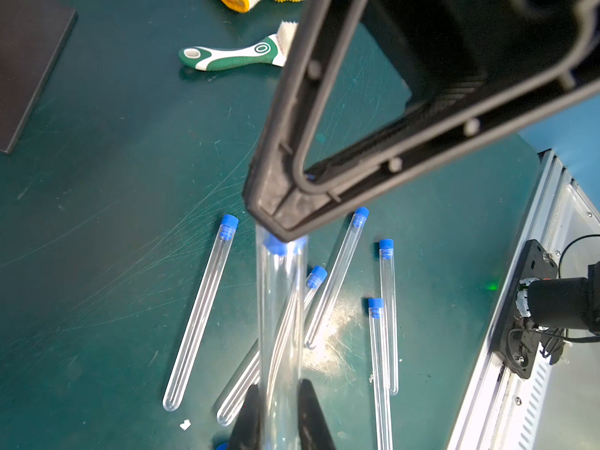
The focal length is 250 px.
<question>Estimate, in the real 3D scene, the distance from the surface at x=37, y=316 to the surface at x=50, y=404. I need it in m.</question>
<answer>Best guess: 0.058 m.</answer>
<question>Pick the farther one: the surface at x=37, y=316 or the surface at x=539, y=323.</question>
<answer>Probably the surface at x=539, y=323.</answer>
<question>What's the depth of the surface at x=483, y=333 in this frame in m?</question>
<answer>Estimated at 0.351 m.</answer>
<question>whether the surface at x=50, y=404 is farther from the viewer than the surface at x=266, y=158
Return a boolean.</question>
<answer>True</answer>
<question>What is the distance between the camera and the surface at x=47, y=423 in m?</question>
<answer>That's 0.155 m.</answer>
